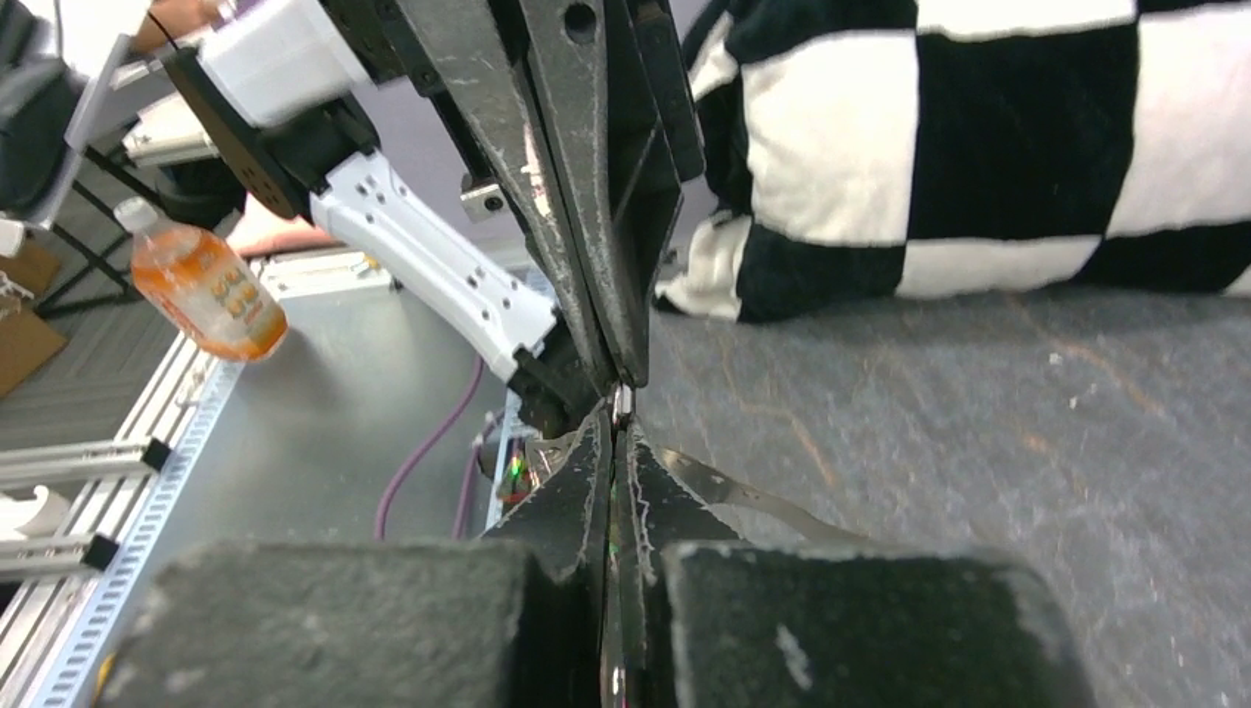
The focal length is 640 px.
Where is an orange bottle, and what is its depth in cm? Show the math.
Pixel: (193, 276)
Opposite edges: (163, 312), (227, 244)
Size in pixels = sqrt((227 - 163)**2 + (312 - 244)**2) = 93 px
Real size ~ 9.8 cm
Depth = focal length * real size / size in pixels = 640 * 9.8 / 93 = 67.4 cm
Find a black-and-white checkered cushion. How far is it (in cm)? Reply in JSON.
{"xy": [967, 146], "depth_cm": 47.6}
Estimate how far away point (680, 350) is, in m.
0.642
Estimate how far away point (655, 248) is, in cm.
18.0
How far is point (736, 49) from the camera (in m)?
0.518
